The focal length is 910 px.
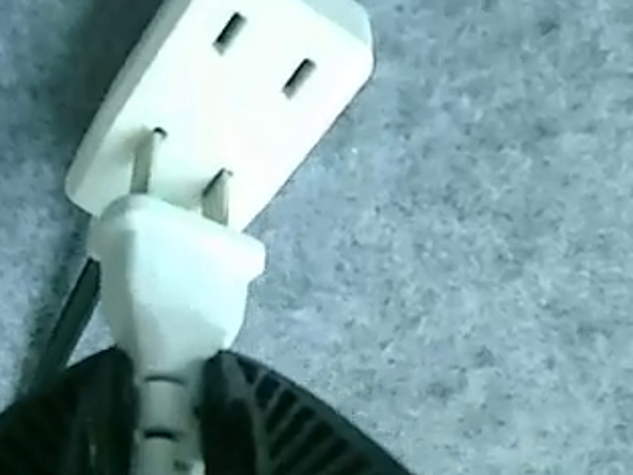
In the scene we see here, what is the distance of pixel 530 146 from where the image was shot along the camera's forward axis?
0.428ft

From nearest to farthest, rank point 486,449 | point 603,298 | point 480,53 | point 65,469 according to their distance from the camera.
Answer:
1. point 65,469
2. point 480,53
3. point 603,298
4. point 486,449

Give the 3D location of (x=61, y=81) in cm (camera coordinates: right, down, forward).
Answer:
(-3.8, -2.3, 13.1)

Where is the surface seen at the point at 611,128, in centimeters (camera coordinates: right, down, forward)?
(4.0, -1.5, 12.8)

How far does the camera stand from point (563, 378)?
6.05 inches

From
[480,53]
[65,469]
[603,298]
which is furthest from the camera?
[603,298]

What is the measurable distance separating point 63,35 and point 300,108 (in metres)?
0.04

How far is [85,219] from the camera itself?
0.15m

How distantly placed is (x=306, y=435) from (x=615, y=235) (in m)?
0.06

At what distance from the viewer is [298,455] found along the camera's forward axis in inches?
4.06

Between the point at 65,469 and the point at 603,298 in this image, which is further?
the point at 603,298

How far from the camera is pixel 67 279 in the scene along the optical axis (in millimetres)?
153

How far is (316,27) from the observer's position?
0.12 meters

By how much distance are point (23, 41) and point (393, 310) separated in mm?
71

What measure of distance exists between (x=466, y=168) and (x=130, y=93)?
0.05 metres

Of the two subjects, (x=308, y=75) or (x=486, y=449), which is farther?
(x=486, y=449)

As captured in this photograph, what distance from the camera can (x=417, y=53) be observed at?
12.4 centimetres

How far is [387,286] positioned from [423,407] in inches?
1.05

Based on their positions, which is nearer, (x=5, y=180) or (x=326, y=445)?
(x=326, y=445)

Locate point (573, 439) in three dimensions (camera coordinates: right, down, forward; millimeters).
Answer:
(43, 34, 161)

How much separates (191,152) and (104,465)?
0.05 meters

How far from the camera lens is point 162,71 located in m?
0.12

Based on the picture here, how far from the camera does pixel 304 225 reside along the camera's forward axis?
14.2 centimetres
